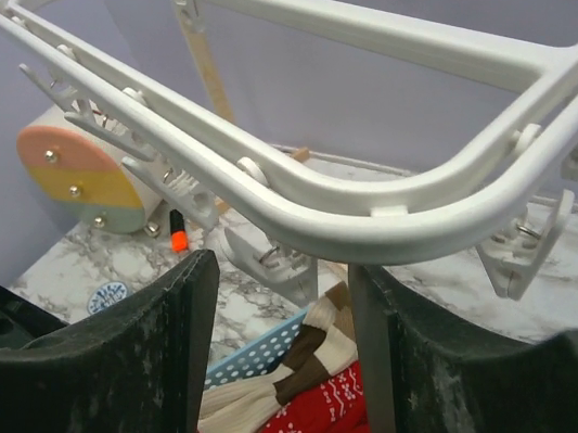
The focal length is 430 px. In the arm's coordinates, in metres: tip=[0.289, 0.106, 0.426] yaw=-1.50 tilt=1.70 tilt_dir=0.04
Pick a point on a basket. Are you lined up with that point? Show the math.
Basket: at (258, 357)
Spot straight below the gripper: (280, 259)
Gap right in the picture ≈ -0.118 m
Gap up in the picture ≈ 0.158 m, ignoring height (the point only appears below the landing spot because of the viewpoint)
Picture right, in the arm's axes = (cos(yaw), sin(yaw)) = (cos(-1.50), sin(-1.50)) = (0.071, -0.997)
Picture up, in the arm's axes = (-sin(yaw), cos(yaw)) = (0.997, 0.071)
Move = gap right * picture right + gap up * picture up = -0.118 * (0.071, -0.997) + 0.158 * (0.997, 0.071) = (0.149, 0.129) m
Target = tip + move = (0.289, 0.106) + (0.149, 0.129) = (0.438, 0.235) m
Distance to move = sqrt(0.149^2 + 0.129^2) = 0.197 m
Lined up (within 0.02 m)? 0.197 >= 0.02, so no
